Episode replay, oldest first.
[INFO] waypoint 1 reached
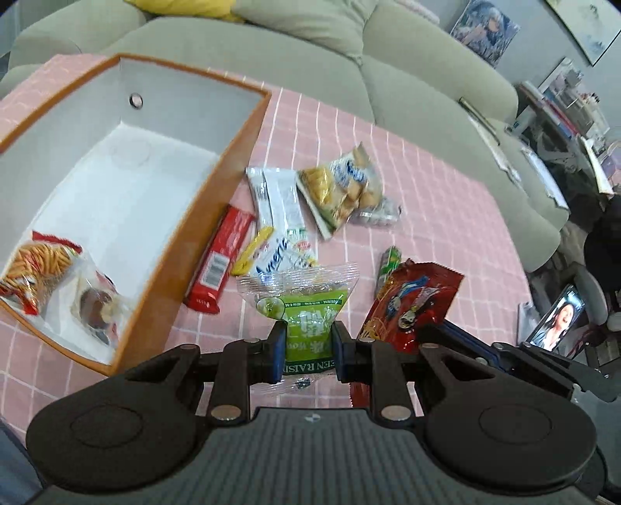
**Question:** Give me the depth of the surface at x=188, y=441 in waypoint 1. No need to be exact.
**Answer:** about 0.05 meters

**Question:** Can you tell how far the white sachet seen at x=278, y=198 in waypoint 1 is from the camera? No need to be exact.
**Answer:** about 0.33 meters

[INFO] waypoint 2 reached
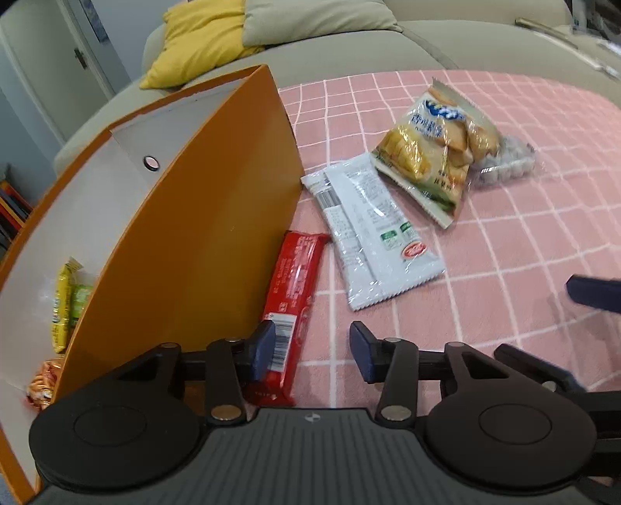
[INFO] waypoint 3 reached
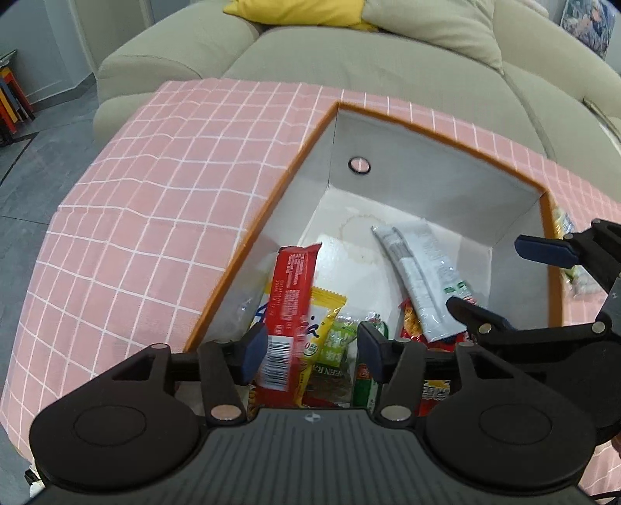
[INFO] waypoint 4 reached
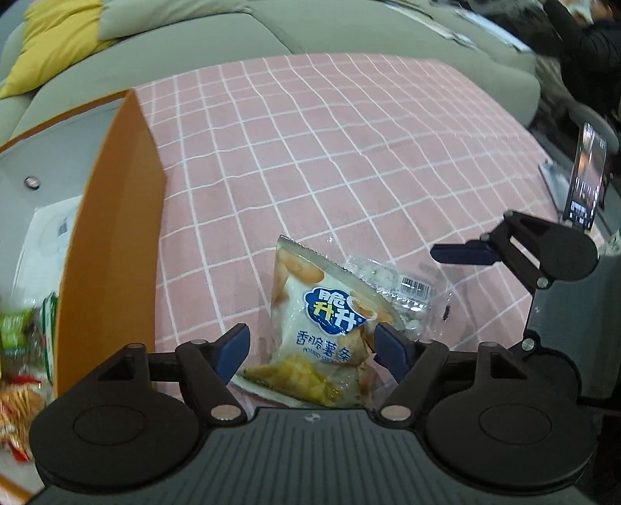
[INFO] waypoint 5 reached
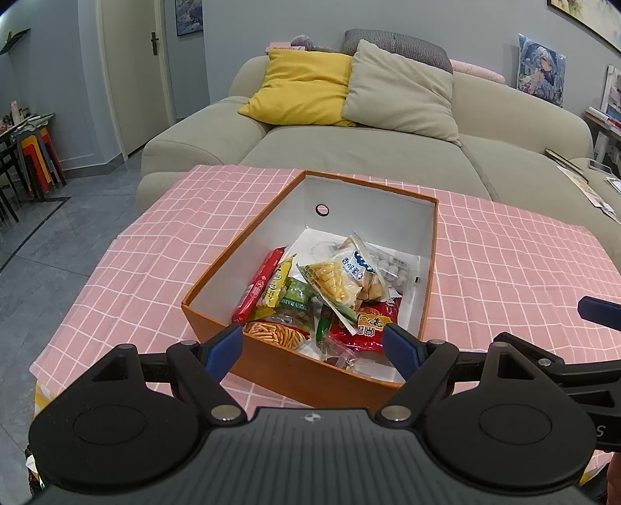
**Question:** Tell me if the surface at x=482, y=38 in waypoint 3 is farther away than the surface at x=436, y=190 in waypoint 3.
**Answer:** yes

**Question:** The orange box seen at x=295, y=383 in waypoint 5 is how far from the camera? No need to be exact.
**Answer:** about 0.25 meters

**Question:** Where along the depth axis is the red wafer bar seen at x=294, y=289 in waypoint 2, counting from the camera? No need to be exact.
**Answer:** about 0.18 meters

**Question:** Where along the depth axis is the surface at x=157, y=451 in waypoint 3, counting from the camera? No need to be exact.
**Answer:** about 0.04 meters

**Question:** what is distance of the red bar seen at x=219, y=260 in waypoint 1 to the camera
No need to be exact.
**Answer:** about 0.26 meters

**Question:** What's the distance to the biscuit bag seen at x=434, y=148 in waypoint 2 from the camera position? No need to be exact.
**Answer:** about 0.19 meters

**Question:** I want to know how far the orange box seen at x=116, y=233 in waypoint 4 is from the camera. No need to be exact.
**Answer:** about 0.14 meters

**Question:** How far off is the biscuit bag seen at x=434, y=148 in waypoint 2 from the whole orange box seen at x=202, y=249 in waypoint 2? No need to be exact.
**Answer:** about 0.17 meters

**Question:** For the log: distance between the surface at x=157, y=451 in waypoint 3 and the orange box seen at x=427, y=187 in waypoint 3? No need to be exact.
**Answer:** about 0.29 meters

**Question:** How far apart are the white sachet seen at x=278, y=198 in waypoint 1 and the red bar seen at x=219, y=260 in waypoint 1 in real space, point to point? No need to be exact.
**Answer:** about 0.11 meters

